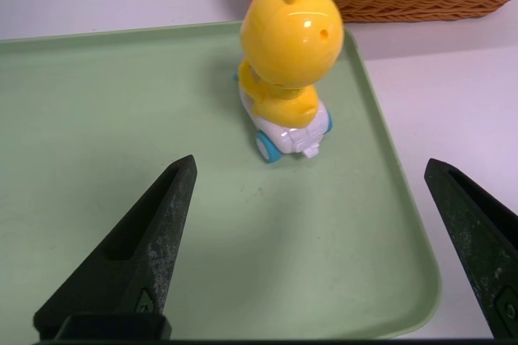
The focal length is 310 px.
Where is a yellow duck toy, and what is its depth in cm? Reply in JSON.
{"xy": [291, 34], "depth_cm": 14.4}
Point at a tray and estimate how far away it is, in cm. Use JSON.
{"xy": [306, 264], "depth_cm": 21.5}
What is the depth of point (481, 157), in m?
0.264
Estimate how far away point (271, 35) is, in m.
0.147
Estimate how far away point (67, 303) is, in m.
0.063
